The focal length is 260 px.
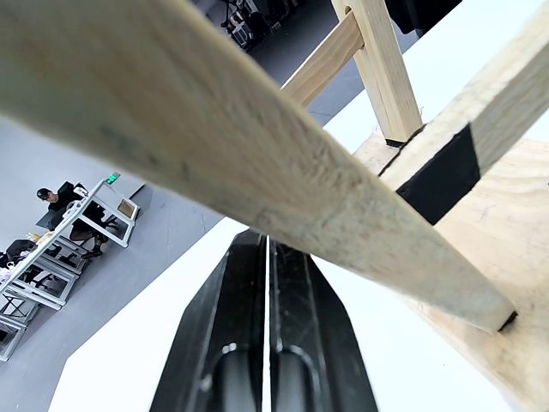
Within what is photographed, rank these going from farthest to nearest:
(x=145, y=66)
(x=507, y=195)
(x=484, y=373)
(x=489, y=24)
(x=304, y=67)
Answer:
(x=489, y=24), (x=304, y=67), (x=507, y=195), (x=484, y=373), (x=145, y=66)

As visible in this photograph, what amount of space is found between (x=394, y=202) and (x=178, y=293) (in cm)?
41.1

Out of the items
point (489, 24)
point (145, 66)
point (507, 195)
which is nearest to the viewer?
point (145, 66)

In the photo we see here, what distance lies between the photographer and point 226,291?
6.3cm

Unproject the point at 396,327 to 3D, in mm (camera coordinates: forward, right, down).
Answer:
(189, 89, 78)

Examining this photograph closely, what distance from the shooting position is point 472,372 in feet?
0.485

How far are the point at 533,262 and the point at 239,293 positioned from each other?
193 millimetres

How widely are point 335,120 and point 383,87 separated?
7.78 inches

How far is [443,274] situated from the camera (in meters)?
0.084

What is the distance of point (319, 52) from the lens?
24.5cm

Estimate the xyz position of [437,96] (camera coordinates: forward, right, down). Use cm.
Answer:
(32.9, 20.6, -15.5)

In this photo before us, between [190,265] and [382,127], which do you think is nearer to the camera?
[382,127]

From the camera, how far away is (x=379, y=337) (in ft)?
0.629

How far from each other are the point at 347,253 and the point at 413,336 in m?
0.154

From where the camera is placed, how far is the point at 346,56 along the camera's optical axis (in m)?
0.246

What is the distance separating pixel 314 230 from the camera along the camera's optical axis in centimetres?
6.0

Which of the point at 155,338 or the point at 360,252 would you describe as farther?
the point at 155,338

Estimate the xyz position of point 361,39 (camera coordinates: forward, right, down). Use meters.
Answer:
(0.237, 0.079, -0.163)

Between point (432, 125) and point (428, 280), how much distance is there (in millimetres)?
48

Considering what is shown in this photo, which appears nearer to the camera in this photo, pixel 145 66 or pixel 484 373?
pixel 145 66

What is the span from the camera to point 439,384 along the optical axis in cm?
15.4

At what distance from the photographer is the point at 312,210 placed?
0.058 metres

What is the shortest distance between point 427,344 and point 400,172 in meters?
0.148
